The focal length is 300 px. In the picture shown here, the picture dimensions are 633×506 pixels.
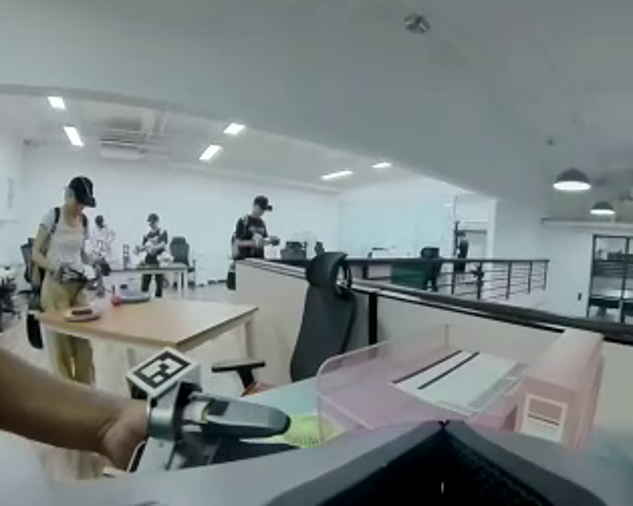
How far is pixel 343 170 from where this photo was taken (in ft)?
20.796

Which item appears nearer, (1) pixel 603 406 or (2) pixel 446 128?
(1) pixel 603 406

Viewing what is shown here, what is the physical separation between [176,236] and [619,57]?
867.2 centimetres

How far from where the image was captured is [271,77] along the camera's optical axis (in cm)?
276.2

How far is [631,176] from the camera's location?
374.3cm

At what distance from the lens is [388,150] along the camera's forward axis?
3.495m

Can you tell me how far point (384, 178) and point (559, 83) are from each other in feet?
11.760

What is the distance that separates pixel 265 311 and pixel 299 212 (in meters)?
4.763

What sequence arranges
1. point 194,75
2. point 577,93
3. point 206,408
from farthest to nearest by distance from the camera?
point 577,93 > point 194,75 > point 206,408

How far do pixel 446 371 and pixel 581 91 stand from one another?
15.057 feet

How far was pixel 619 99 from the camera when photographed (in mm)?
2488

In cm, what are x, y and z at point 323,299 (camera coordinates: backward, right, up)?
(-133.7, 2.6, -19.7)

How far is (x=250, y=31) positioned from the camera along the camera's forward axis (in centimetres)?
254.3

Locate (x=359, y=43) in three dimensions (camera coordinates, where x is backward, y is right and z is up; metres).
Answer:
(-2.942, 0.293, 2.201)

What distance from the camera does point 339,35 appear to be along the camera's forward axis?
284.5 cm

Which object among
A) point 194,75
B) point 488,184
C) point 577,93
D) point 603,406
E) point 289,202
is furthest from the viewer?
point 289,202

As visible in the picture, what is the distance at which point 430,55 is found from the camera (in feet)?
10.677

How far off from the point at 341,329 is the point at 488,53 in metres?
3.734

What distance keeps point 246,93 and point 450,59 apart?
246.8 cm

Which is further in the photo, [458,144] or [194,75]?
[458,144]

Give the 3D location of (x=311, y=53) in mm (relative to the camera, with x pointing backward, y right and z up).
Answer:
(-2823, -171, 1911)

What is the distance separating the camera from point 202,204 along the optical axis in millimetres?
7568
